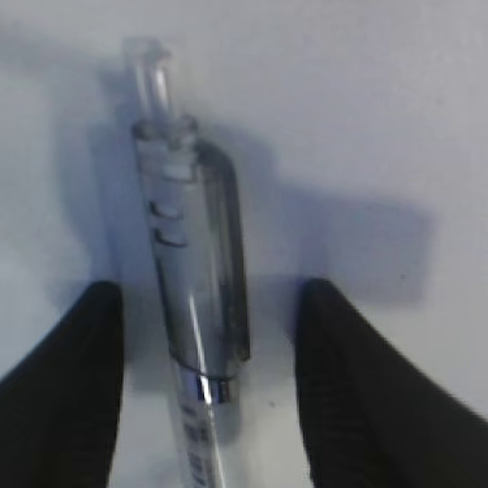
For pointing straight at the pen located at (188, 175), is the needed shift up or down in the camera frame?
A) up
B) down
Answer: A) up
